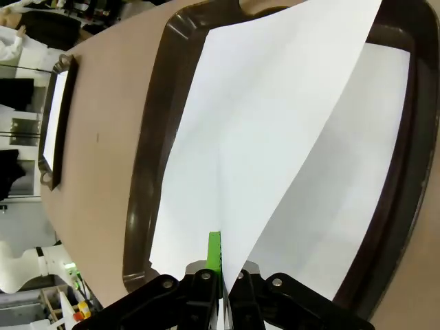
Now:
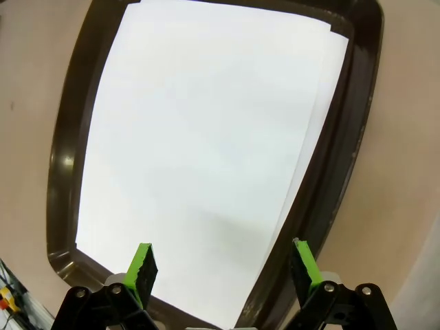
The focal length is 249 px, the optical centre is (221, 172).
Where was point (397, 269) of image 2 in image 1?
out of view
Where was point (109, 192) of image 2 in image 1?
[185, 222]
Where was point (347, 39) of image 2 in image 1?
[408, 53]
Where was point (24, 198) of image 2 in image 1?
[106, 222]
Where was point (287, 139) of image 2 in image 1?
[358, 168]
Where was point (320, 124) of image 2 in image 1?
[391, 150]
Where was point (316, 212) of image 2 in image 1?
[387, 246]
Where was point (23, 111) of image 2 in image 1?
[107, 143]
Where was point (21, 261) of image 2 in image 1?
[98, 280]
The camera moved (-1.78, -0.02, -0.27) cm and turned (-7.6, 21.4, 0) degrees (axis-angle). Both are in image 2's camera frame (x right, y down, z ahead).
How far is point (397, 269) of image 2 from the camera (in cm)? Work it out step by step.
In image 1: out of view, so can't triangulate
Estimated depth: about 16.8 cm
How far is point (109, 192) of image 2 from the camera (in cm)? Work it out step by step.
In image 1: (185, 222)
Lens distortion: too large to triangulate
Estimated depth: about 23.9 cm
